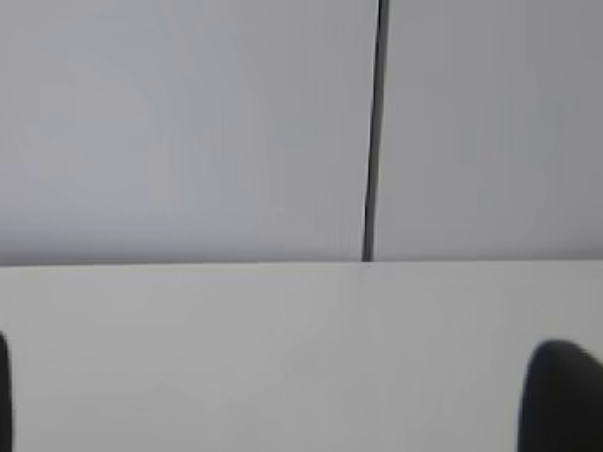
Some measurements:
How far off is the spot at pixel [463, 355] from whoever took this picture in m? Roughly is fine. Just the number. 0.59
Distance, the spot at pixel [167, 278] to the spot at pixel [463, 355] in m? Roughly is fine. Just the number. 0.23
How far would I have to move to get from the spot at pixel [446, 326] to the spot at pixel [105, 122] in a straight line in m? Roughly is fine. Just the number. 0.29
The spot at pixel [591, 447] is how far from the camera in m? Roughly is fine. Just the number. 0.10
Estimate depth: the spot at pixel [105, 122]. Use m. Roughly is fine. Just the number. 0.62
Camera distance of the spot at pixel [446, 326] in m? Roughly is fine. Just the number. 0.62
